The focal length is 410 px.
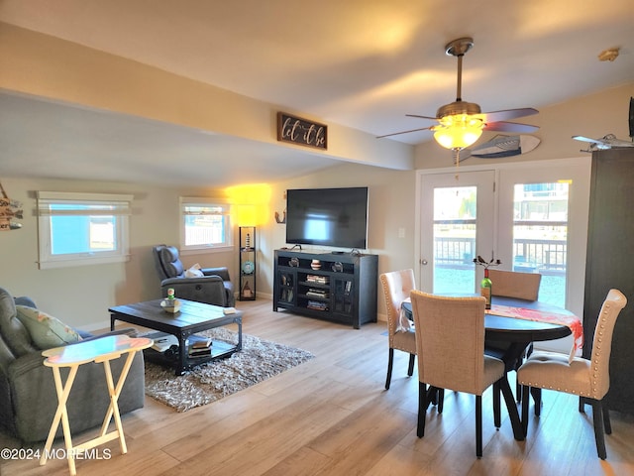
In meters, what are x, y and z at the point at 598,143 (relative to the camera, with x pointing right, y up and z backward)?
(2.09, 0.70, -3.03)

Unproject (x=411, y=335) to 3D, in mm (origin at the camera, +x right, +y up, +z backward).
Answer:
(755, -779, -3262)

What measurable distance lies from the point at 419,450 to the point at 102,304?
14.3 feet

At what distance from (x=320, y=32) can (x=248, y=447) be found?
8.37 ft

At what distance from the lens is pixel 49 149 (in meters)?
3.74

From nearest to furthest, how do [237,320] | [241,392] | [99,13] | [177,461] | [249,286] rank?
[99,13]
[177,461]
[241,392]
[237,320]
[249,286]

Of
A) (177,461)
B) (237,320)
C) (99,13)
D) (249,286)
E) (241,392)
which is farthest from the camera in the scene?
(249,286)

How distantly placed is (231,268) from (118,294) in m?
1.95

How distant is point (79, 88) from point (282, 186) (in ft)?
14.7

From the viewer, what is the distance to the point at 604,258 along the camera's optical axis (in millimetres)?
2967

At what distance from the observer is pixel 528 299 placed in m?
3.45

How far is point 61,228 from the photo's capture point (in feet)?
16.1

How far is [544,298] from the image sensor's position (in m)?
4.40

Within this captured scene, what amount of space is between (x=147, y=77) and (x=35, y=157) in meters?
2.12

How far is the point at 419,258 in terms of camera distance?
5.26m

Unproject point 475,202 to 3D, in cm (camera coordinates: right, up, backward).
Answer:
(186, 41, -481)

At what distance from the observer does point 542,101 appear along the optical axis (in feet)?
13.5

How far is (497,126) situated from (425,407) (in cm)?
195

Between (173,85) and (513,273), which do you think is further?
(513,273)

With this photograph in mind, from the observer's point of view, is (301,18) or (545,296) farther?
(545,296)

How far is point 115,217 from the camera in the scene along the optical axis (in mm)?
5379

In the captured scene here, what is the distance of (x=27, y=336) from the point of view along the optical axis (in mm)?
2617

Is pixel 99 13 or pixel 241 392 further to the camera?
pixel 241 392
